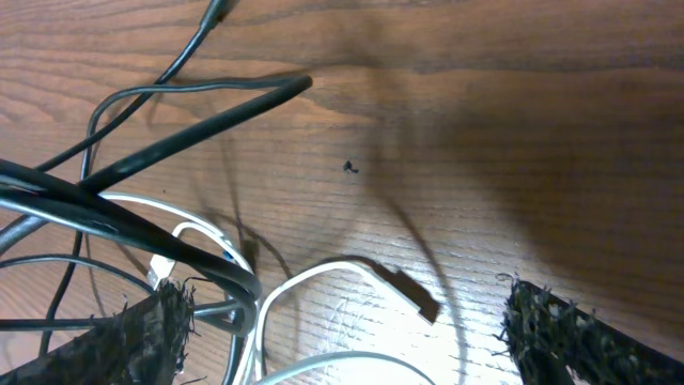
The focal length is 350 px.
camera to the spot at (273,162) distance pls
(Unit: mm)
172mm.

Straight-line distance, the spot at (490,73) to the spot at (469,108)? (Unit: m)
0.014m.

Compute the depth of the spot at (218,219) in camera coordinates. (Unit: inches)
7.5in.

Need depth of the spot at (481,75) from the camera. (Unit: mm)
126mm.

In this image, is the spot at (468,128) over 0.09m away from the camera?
Yep.

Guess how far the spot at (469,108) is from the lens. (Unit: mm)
128mm.

